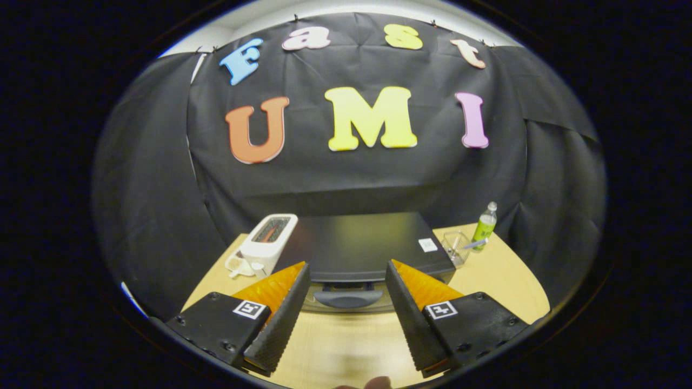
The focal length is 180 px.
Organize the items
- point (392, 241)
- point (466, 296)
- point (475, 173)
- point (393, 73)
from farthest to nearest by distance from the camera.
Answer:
point (475, 173)
point (393, 73)
point (392, 241)
point (466, 296)

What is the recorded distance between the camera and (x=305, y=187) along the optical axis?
0.709 metres

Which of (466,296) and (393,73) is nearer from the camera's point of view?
(466,296)

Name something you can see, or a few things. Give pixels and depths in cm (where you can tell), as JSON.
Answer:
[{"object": "green bottle", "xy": [484, 224], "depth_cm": 42.3}, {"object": "white toaster", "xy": [269, 240], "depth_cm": 37.5}, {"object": "oven", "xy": [360, 243], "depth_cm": 32.8}, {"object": "clear box", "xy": [455, 245]}, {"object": "desk", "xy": [503, 276]}]

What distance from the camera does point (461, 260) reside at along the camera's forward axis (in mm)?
427

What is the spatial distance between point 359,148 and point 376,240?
469 mm

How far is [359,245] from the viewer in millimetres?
323

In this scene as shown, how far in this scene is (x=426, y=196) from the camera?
2.367 ft

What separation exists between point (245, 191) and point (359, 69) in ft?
2.681

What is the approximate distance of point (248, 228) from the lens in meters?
0.798

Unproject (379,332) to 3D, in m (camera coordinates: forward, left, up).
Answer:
(0.269, -0.061, -0.316)

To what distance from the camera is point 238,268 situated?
44.0cm

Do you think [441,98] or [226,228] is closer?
[441,98]

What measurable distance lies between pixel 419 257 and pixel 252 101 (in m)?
0.918

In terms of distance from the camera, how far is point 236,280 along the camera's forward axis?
40.8 centimetres

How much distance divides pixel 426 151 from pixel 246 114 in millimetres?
819

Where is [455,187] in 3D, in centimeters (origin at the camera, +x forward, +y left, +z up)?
(70.7, -48.0, 7.3)

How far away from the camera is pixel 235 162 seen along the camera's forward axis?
676 millimetres
